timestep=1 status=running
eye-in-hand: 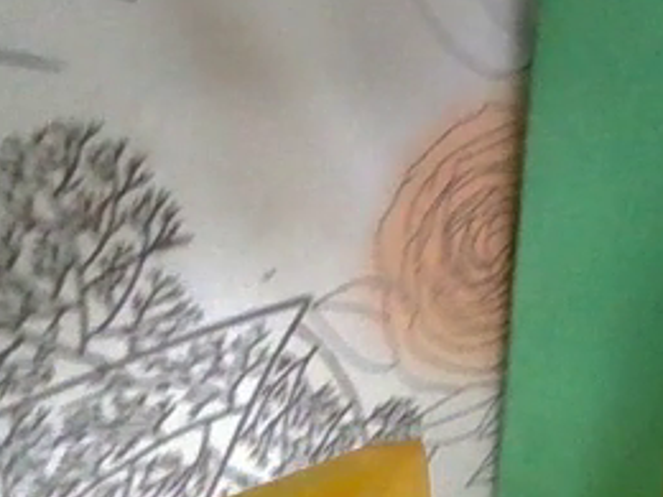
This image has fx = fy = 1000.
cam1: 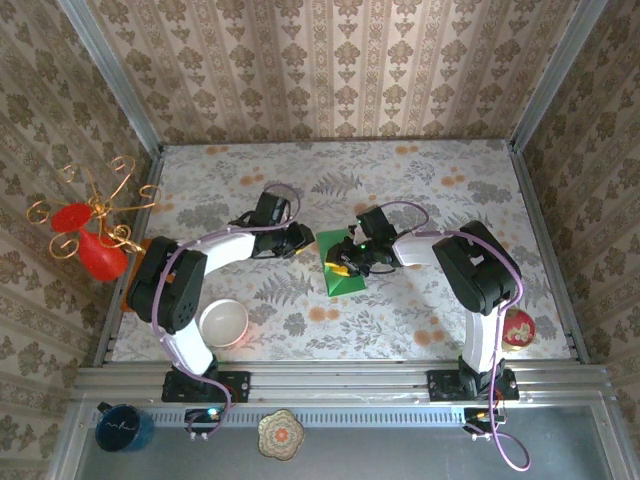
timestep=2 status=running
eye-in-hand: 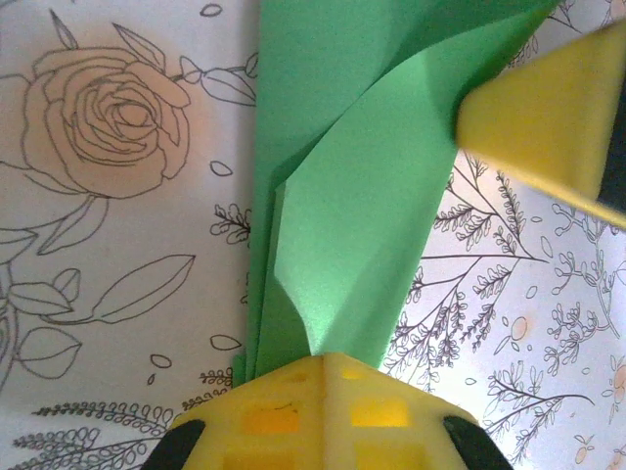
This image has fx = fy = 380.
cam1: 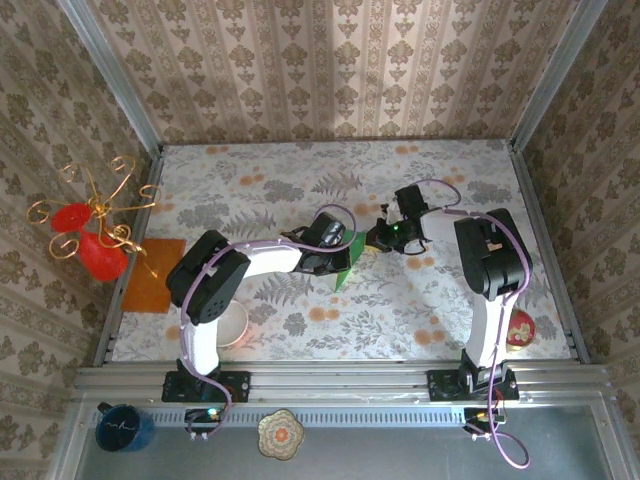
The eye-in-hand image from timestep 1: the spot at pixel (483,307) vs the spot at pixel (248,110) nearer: the spot at pixel (248,110)
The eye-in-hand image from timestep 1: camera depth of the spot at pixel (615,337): 15 centimeters
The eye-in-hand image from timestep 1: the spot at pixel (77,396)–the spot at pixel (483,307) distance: 5 centimeters
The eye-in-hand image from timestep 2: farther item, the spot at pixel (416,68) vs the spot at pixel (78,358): the spot at pixel (416,68)
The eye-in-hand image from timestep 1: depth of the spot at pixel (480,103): 13 centimeters
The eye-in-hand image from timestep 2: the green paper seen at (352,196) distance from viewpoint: 9 centimeters
